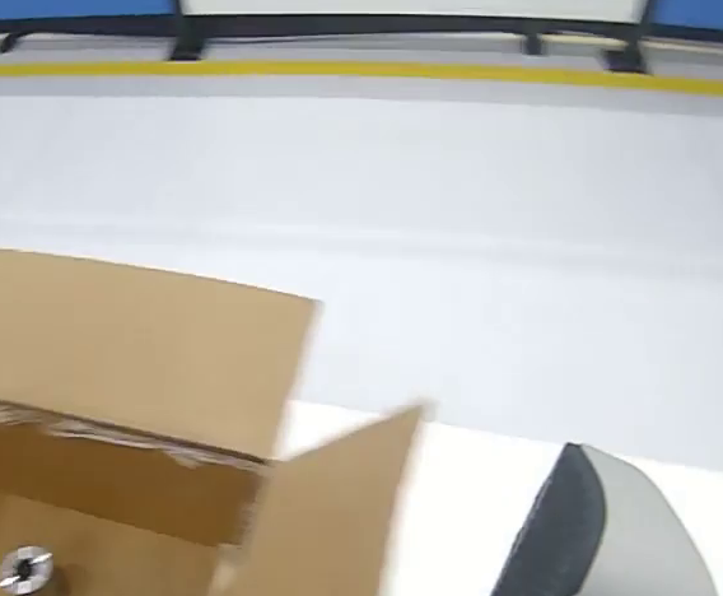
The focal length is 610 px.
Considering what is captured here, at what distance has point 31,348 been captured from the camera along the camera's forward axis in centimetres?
38.9

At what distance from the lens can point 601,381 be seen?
1.376 meters

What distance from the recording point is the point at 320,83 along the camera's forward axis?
2.183 m

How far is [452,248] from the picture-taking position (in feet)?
5.429

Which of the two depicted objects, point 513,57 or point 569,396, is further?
point 513,57

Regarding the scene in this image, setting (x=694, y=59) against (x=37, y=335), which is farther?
(x=694, y=59)

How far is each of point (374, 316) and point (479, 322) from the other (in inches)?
9.35

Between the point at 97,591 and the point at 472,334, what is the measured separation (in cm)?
113.3

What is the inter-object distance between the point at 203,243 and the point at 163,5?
112.5 centimetres

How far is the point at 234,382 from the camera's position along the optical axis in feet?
1.242

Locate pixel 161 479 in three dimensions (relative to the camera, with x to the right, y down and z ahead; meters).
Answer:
(-0.136, 0.124, 0.390)

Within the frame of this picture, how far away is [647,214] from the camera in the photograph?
1.769 meters

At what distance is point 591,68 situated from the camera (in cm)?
226.0

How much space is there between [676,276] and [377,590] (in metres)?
1.581

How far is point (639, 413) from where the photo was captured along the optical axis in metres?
1.323

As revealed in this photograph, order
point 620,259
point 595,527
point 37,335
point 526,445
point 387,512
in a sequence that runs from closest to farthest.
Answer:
point 595,527, point 387,512, point 37,335, point 526,445, point 620,259

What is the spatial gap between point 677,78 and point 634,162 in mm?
504

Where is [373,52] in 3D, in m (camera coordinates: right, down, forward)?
(0.027, -0.818, 2.317)

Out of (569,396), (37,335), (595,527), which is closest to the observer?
(595,527)

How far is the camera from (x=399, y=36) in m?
2.379

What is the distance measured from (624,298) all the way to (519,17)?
3.775 feet

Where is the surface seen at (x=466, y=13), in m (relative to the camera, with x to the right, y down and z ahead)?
(0.328, -0.906, 2.257)
